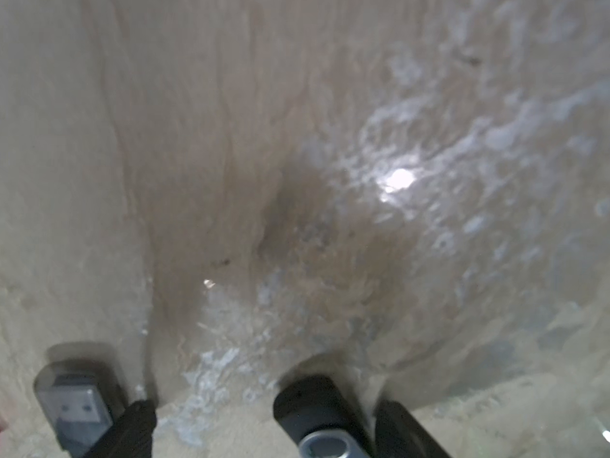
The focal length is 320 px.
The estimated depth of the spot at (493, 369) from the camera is 3.9 inches.
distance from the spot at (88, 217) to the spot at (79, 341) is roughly 1.5 inches
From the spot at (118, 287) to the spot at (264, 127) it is 2.1 inches.
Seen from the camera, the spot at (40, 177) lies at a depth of 2.5 inches.
